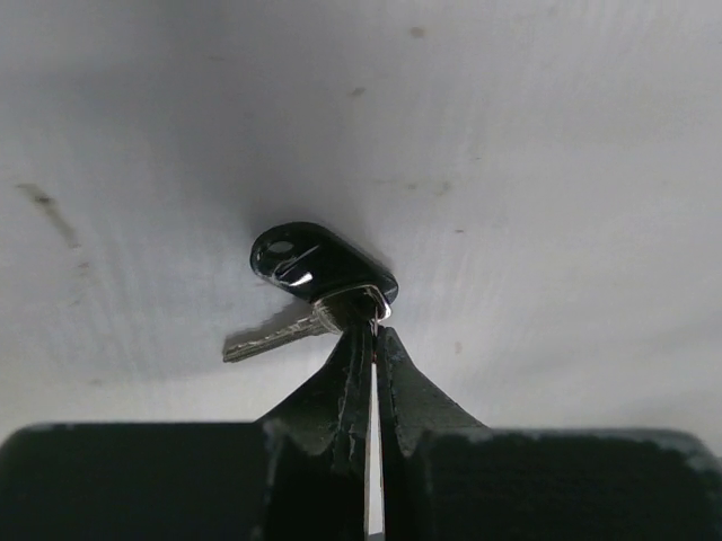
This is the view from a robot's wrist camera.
Between the surface at column 253, row 194 and the surface at column 465, row 230, the one closer to the camera is the surface at column 253, row 194.
Between the surface at column 498, row 420 and the surface at column 70, row 86, the one closer to the camera is the surface at column 70, row 86.
Between the surface at column 703, row 189 and the surface at column 96, row 472, the one closer to the camera is the surface at column 96, row 472.
The depth of the surface at column 557, row 24 is 10.0 centimetres.
From the surface at column 465, row 230 to the surface at column 557, row 24 it is 5.3 centimetres.
